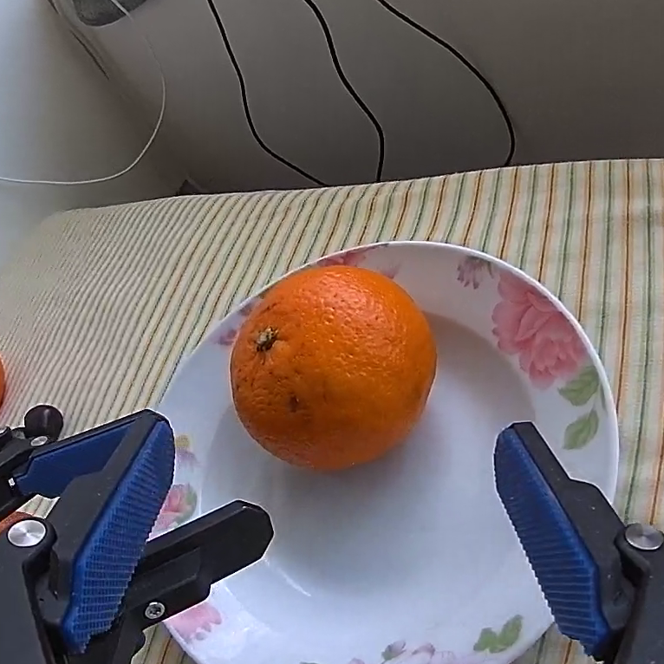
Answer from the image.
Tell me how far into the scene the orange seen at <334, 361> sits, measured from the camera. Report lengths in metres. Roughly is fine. 0.16 m.
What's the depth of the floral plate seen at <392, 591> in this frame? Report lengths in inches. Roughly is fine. 6 in.
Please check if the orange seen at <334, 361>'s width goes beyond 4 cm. Yep.
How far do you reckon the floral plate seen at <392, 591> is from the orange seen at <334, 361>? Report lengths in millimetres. 83 mm.
